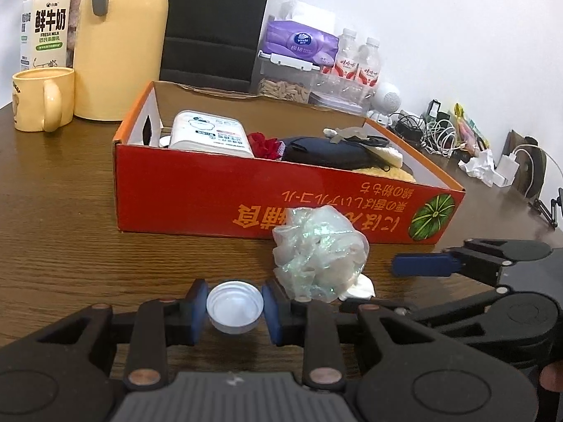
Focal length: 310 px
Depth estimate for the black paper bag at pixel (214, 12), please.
about 0.468 metres
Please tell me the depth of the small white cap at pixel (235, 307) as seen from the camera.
about 0.121 metres
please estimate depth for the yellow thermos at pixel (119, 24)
about 0.337 metres
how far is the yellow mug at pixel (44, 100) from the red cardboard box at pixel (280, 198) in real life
about 0.305 metres
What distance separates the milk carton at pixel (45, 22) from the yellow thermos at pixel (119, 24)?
about 0.172 metres
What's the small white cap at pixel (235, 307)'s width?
about 0.023 metres
